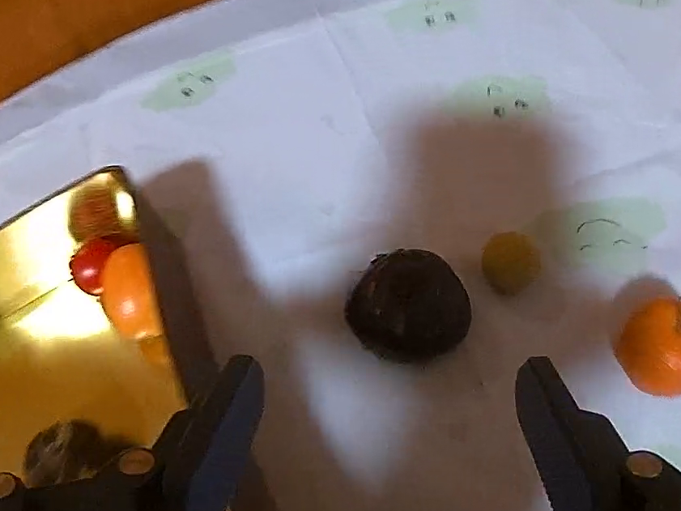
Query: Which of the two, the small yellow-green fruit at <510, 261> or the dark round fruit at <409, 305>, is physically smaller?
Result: The small yellow-green fruit
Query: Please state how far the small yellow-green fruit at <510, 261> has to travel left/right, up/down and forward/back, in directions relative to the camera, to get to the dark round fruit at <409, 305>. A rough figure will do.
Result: Left 42 mm, down 15 mm, back 16 mm
